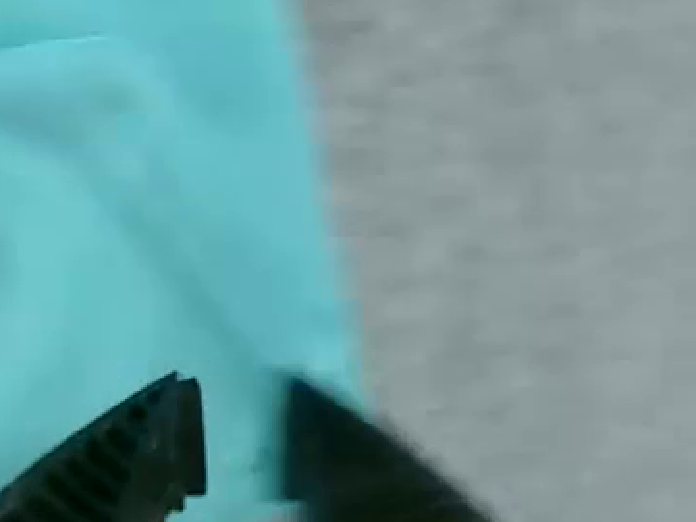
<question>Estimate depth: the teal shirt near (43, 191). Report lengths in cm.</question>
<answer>The teal shirt near (43, 191) appears at a camera distance of 18.1 cm.</answer>
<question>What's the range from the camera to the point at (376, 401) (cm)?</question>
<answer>In this image, the depth of the point at (376, 401) is roughly 29.0 cm.</answer>
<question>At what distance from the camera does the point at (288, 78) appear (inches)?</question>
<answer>The camera is separated from the point at (288, 78) by 8.4 in.</answer>
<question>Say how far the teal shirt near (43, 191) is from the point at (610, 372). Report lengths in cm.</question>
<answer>The 3D distance between the teal shirt near (43, 191) and the point at (610, 372) comes to 27.3 cm.</answer>
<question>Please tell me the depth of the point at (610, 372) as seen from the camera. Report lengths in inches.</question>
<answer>From where the picture was taken, the point at (610, 372) is about 15.0 in away.</answer>
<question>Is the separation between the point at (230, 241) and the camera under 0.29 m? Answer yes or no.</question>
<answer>Yes</answer>
